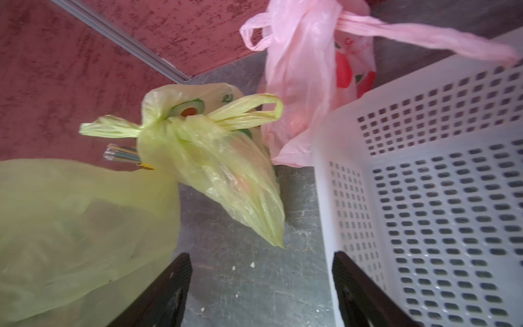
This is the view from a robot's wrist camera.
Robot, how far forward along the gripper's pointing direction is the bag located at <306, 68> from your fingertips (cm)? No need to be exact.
18
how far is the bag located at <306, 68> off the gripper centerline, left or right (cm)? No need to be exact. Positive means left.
-5
